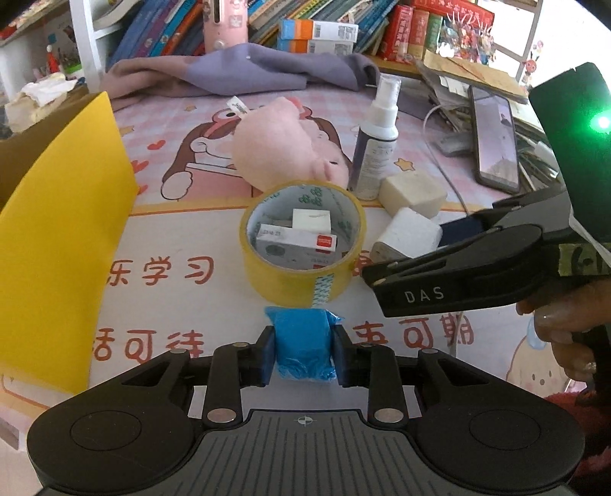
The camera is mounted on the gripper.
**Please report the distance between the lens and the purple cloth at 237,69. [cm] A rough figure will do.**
Close to 36 centimeters.

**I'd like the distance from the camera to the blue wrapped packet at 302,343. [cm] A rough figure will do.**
Looks like 13 centimeters.

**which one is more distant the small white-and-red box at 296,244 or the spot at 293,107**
The spot at 293,107, by depth.

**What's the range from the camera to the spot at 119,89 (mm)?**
342 millimeters from the camera.

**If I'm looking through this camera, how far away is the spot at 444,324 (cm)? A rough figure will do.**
Somewhere near 19 centimeters.

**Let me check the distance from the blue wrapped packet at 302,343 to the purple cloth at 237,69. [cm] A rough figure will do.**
About 42 centimeters apart.

